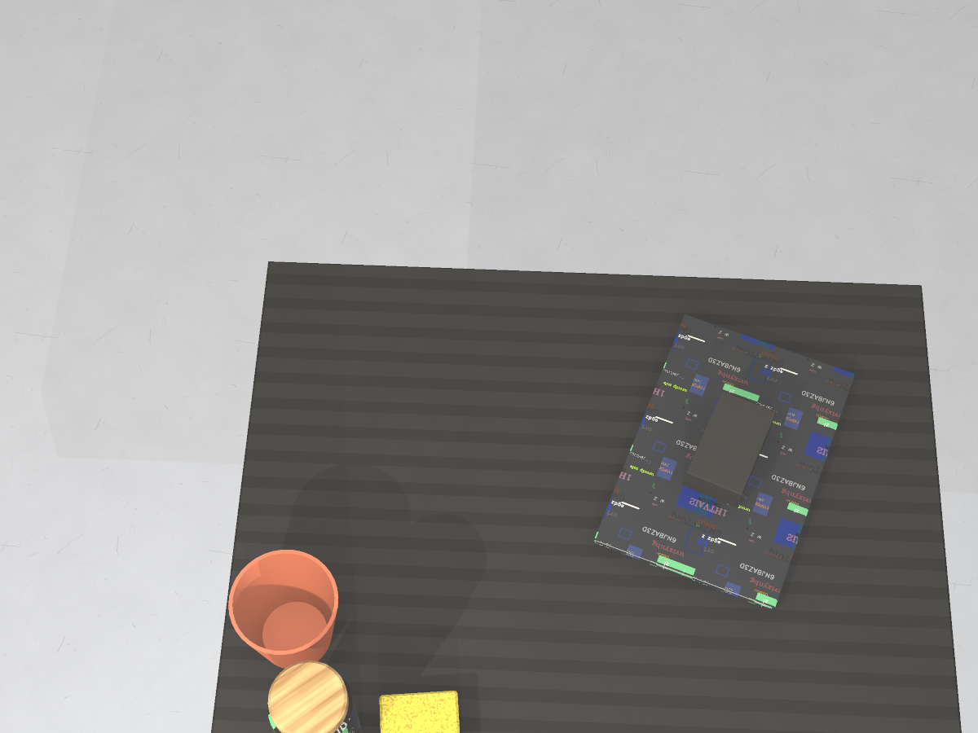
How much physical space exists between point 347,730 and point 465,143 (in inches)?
52.02

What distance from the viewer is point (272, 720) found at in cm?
114.3

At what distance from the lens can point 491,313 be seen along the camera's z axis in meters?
1.432

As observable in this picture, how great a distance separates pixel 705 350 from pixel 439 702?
1.281 feet

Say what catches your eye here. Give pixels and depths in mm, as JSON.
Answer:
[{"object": "cup", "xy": [284, 607], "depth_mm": 1305}, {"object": "box", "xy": [729, 449], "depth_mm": 1330}]

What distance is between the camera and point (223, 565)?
6.710ft

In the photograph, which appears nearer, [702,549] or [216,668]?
[702,549]

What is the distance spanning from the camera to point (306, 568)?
125.5 centimetres

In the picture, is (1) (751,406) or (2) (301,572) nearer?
(2) (301,572)

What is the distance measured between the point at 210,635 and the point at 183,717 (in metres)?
0.106

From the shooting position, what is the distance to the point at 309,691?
1135 mm

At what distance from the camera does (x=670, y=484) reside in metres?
1.348

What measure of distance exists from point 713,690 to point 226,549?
0.933 meters

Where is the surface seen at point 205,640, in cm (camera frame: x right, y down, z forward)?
(-35.4, 34.3, 200.1)

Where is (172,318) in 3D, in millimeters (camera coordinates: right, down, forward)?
(-436, -67, 2206)

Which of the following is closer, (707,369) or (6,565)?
(707,369)

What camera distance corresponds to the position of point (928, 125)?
2348 millimetres

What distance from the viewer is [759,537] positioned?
1.326m
